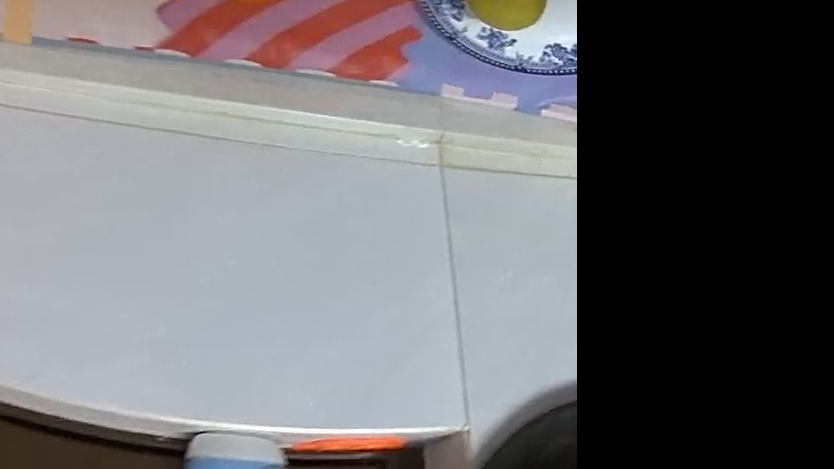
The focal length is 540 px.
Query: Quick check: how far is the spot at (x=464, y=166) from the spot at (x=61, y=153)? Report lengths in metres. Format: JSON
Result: {"answer_m": 0.287}
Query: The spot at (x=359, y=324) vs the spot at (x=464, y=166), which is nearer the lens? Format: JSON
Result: {"answer": "spot at (x=359, y=324)"}
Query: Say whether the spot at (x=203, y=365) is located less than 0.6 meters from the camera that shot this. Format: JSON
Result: {"answer": true}
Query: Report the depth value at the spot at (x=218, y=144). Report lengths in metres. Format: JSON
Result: {"answer_m": 0.361}
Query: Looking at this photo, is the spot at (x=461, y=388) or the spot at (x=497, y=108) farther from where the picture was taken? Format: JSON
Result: {"answer": "spot at (x=497, y=108)"}
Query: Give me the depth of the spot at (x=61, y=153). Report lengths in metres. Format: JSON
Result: {"answer_m": 0.342}
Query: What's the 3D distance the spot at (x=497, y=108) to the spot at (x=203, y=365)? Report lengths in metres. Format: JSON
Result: {"answer_m": 0.282}
